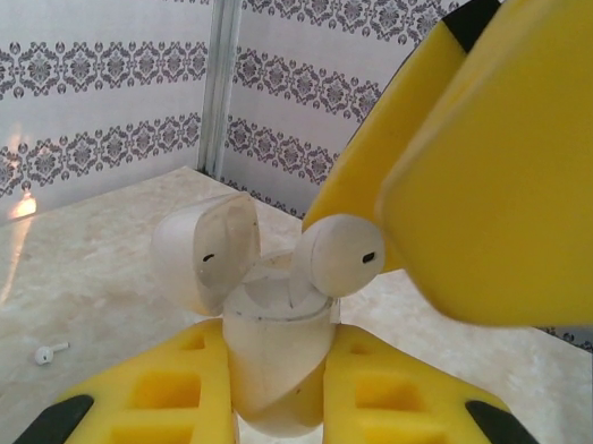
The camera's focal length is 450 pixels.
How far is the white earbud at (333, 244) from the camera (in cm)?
8.4
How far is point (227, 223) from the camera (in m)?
0.089
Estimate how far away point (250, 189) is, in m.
0.902
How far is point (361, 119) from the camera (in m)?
0.730
